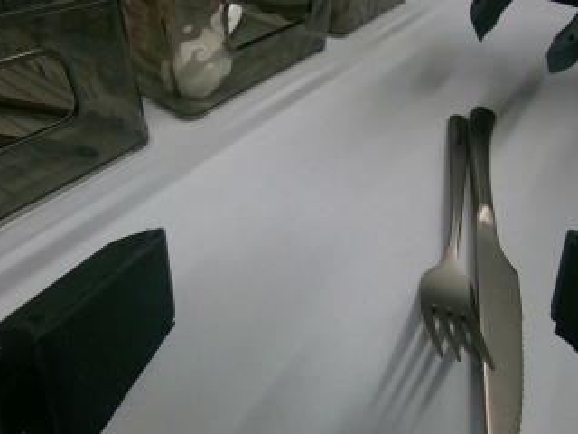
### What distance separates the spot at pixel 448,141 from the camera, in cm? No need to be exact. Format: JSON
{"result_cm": 23}

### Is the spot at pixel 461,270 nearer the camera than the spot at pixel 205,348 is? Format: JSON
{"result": false}

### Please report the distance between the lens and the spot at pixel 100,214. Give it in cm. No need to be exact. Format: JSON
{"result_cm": 18}

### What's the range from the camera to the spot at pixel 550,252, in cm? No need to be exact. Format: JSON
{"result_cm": 18}

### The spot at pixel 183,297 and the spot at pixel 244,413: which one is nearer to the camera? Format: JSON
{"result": "spot at pixel 244,413"}

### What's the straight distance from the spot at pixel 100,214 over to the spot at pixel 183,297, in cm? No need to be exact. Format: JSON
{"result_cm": 6}

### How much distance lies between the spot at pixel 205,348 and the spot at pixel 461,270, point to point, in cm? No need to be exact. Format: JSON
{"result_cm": 11}

